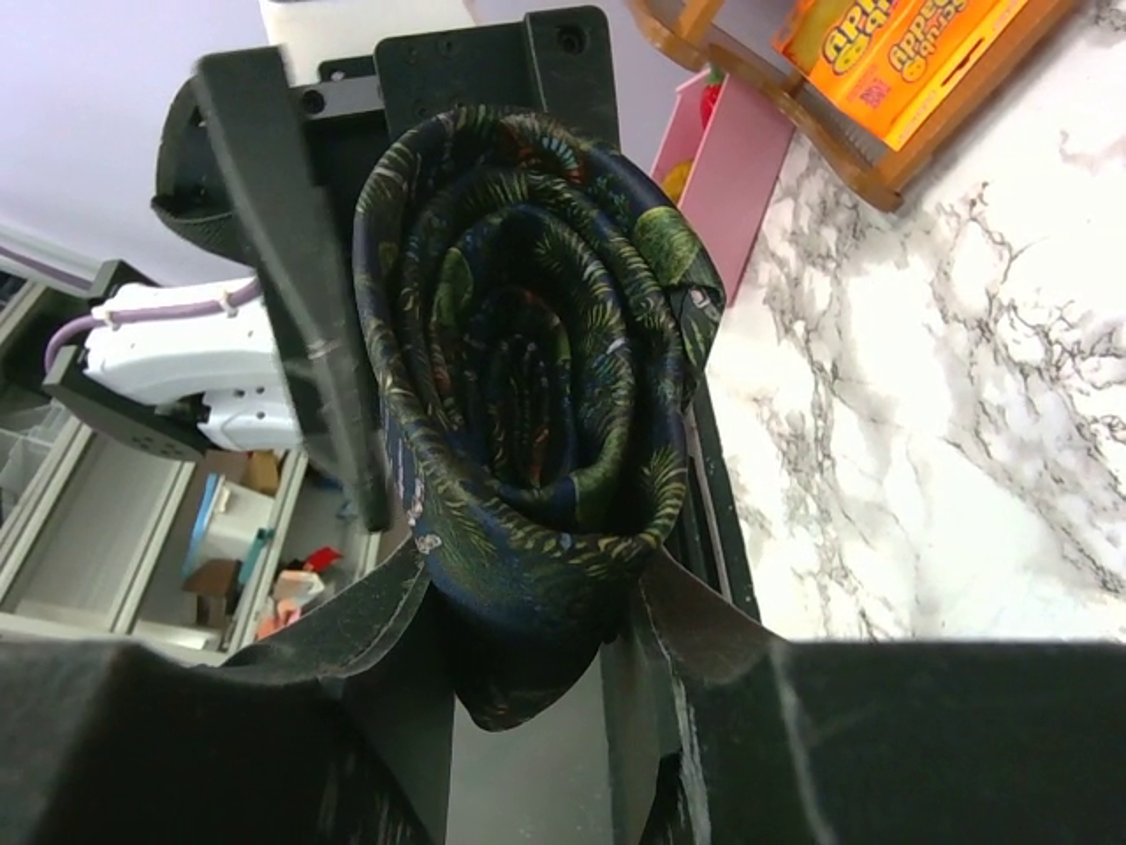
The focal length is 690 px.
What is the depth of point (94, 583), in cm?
201.0
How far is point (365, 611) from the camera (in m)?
0.088
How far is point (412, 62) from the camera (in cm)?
17.7
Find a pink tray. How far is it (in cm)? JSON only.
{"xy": [736, 154], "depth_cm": 51.4}
